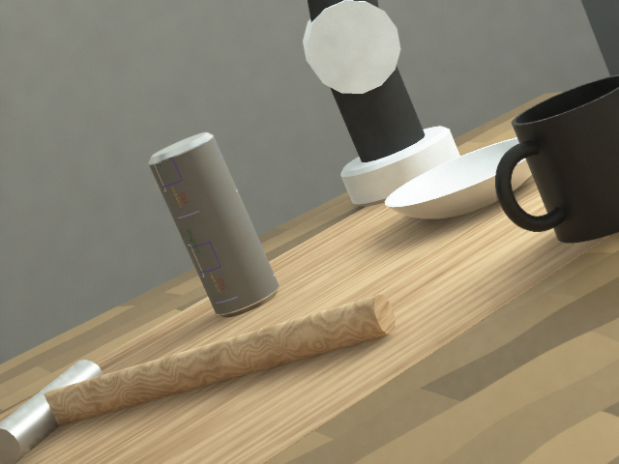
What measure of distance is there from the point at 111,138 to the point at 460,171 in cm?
342.3

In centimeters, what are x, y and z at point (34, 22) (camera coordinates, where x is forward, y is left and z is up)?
(449.8, 82.3, 62.6)

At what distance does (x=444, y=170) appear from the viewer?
122.5cm

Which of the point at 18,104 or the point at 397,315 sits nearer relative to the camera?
the point at 397,315

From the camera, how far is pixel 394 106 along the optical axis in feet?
4.341

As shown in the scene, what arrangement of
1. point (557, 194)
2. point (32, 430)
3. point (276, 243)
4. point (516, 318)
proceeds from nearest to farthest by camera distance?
point (516, 318) → point (557, 194) → point (32, 430) → point (276, 243)

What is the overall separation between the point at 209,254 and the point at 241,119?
3.425 m

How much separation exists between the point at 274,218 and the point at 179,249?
310mm

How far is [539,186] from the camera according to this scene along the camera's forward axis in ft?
3.090

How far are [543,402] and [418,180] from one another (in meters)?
0.539

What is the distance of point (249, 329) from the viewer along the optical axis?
107.4cm

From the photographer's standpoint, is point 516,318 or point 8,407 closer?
point 516,318

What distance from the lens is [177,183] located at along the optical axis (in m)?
1.109

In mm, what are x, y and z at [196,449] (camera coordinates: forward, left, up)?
(847, 63, -122)

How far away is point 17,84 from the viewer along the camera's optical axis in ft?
14.901

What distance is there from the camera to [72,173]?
4591 mm

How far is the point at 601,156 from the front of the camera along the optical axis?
35.68 inches

